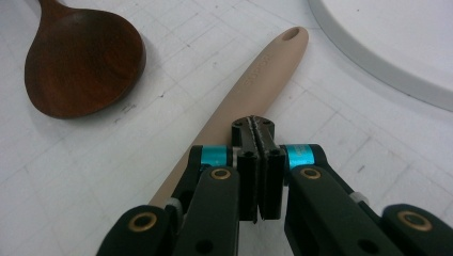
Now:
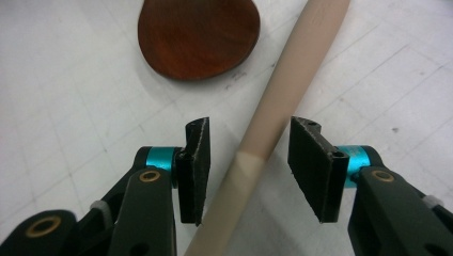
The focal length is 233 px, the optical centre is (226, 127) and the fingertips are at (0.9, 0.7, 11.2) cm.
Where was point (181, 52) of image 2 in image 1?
[69, 88]
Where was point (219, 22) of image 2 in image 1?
[110, 56]
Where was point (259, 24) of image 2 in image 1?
[141, 57]
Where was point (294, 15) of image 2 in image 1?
[186, 45]
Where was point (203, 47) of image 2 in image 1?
[93, 81]
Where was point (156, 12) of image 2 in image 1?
[49, 46]
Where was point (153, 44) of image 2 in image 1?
[41, 81]
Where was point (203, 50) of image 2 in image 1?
[92, 85]
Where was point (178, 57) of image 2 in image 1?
[66, 93]
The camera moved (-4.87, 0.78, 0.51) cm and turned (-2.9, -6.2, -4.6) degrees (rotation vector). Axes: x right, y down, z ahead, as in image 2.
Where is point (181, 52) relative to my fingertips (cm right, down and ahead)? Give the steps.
Match in image 1: (69, 88)
Lens distortion: small
Without the rotation = (69, 88) rotated by (2.9, 6.2, 4.6) degrees = (106, 68)
Disparity in x = 106 - 181 = -75 px
Pixels from centre = 106 - 226 = -120 px
Depth = (focal length * move right - pixels from centre * move ahead) / disparity = (233 * (-4.87) - (-120) * 0.51) / (-75) = (-1134.71 - (-61.2)) / (-75) = -1073.51 / (-75) = 14.3 cm
Right of the camera = (x - centre x) * depth / focal length = (181 - 226) * 14.3 / 233 = -2.8 cm
Down from the camera = (y - centre y) * depth / focal length = (52 - 127) * 14.3 / 233 = -4.6 cm
From the fingertips = (right, down, depth) - fingertips = (-2.8, -4.6, 14.3) - (0.9, 0.7, 11.2) = (-3.7, -5.3, 3.1) cm
Is that point where the fingertips would close? no
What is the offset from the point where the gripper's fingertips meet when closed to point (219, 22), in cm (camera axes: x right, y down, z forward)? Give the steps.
Match in image 1: (110, 56)
Lens distortion: small
Without the rotation = (110, 56) rotated by (2.9, 6.2, 4.6) degrees = (144, 39)
Disparity in x = 144 - 219 = -75 px
Pixels from centre = 144 - 226 = -82 px
Depth = (focal length * move right - pixels from centre * move ahead) / disparity = (233 * (-4.87) - (-82) * 0.51) / (-75) = (-1134.71 - (-41.82)) / (-75) = -1092.89 / (-75) = 14.6 cm
Right of the camera = (x - centre x) * depth / focal length = (219 - 226) * 14.6 / 233 = -0.4 cm
Down from the camera = (y - centre y) * depth / focal length = (22 - 127) * 14.6 / 233 = -6.6 cm
From the fingertips = (right, down, depth) - fingertips = (-0.4, -6.6, 14.6) - (0.9, 0.7, 11.2) = (-1.3, -7.3, 3.4) cm
Is that point where the fingertips would close? no
